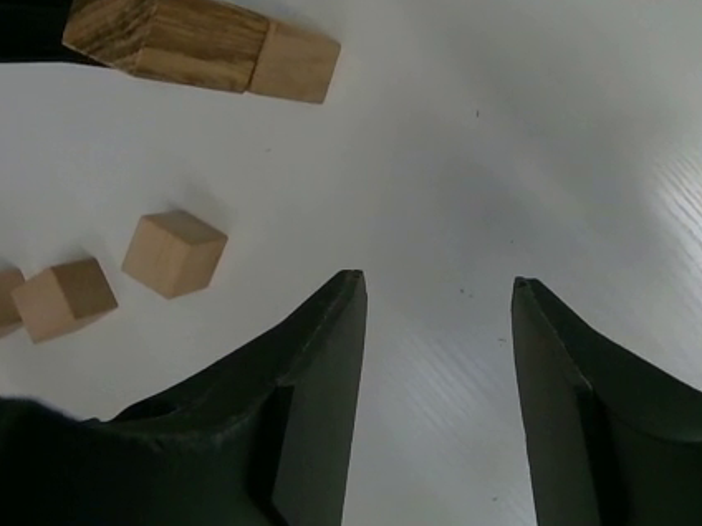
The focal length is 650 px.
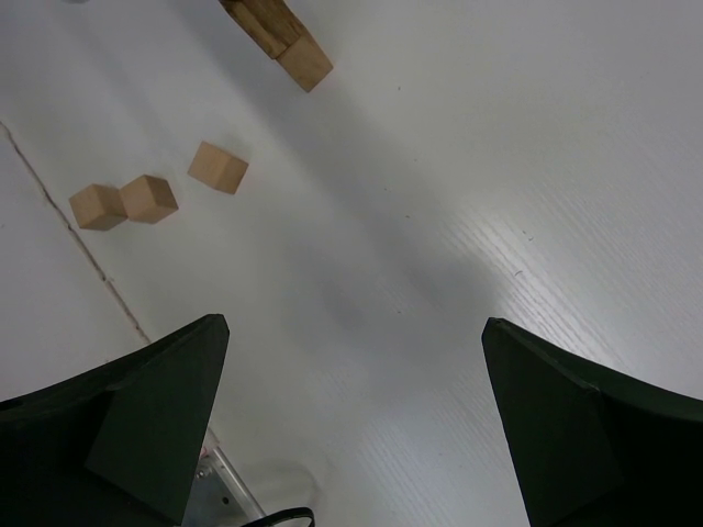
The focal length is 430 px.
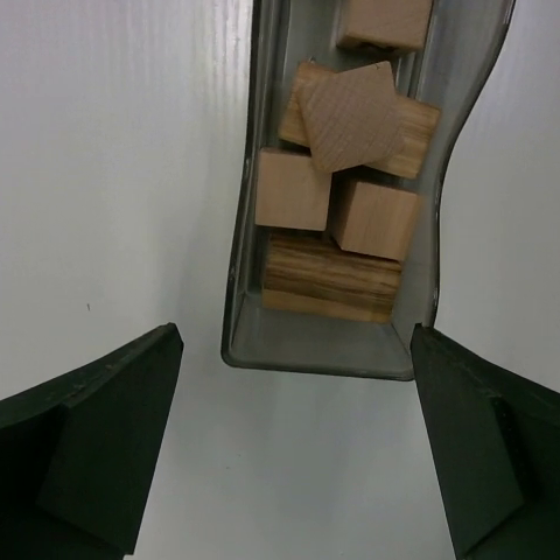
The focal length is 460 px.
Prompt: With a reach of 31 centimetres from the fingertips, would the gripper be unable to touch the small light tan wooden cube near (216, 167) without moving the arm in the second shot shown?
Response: nope

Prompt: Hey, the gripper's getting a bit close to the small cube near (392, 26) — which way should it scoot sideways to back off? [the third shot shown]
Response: left

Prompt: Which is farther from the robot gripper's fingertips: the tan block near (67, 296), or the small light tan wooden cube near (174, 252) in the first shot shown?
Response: the tan block

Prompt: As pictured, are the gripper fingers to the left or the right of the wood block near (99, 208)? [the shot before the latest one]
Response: right

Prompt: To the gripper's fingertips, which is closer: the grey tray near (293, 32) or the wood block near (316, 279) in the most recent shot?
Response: the wood block

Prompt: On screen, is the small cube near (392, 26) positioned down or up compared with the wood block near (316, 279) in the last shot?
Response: up

